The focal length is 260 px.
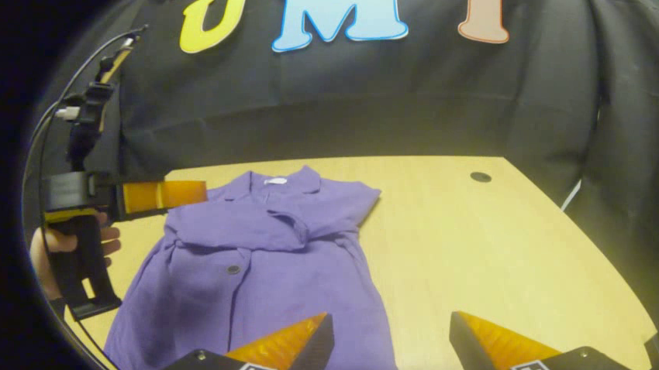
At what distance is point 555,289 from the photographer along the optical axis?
0.672ft

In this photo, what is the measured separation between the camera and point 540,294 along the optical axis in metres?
0.207

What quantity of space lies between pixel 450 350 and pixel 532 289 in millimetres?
155

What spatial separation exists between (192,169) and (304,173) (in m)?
0.537

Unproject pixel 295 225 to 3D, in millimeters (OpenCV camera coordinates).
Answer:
(-52, 67, 366)

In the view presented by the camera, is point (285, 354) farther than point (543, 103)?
No

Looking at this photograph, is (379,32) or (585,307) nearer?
(585,307)

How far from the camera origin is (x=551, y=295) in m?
0.199

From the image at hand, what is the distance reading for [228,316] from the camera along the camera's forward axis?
24.6 centimetres

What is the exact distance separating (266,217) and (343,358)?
0.915 ft

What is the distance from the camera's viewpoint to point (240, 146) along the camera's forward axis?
30.20 inches

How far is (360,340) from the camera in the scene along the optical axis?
212 millimetres

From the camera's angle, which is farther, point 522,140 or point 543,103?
point 522,140

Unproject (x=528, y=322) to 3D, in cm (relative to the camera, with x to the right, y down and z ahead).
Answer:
(22.3, 18.6, 17.9)

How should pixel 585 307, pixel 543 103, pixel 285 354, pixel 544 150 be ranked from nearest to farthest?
pixel 285 354, pixel 585 307, pixel 543 103, pixel 544 150

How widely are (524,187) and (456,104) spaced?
30.7 cm

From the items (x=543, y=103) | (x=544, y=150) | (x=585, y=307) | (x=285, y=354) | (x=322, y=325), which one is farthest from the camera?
(x=544, y=150)

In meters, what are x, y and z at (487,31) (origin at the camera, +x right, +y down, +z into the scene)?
(0.358, -0.471, 0.429)

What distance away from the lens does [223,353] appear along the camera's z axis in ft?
0.653

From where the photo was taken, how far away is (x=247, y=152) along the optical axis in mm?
773

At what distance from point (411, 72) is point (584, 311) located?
0.668 m

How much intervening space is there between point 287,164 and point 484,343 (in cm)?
69.3

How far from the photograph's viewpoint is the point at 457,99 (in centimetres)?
56.4
